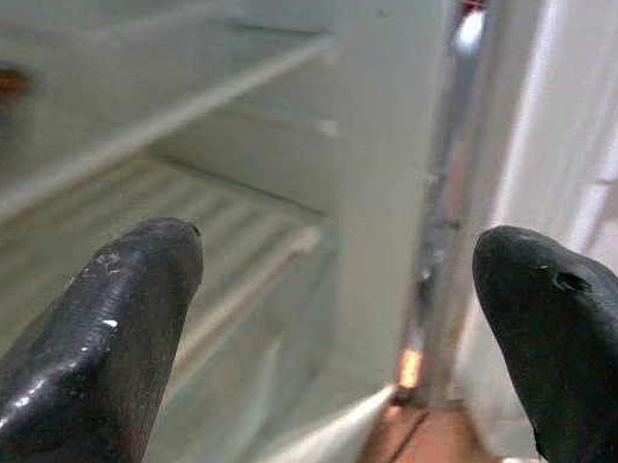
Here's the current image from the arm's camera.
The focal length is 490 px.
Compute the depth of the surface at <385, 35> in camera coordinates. Roughly 14.3 inches from the viewpoint.
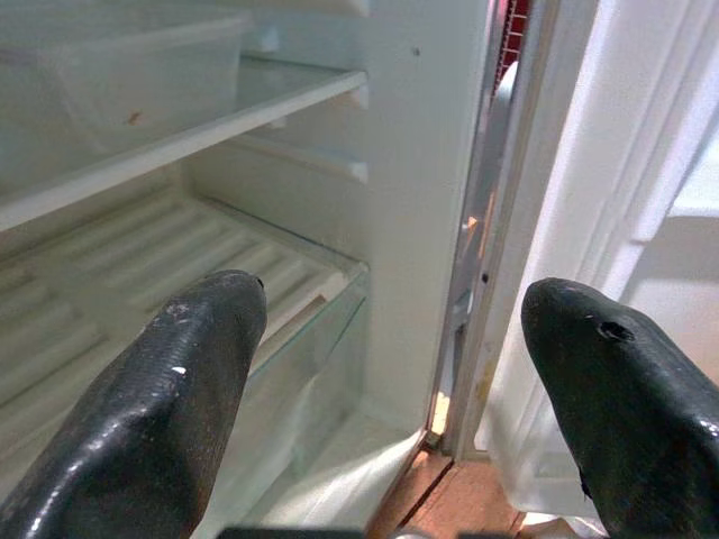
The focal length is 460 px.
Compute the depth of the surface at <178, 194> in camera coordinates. Roughly 19.7 inches from the viewpoint.
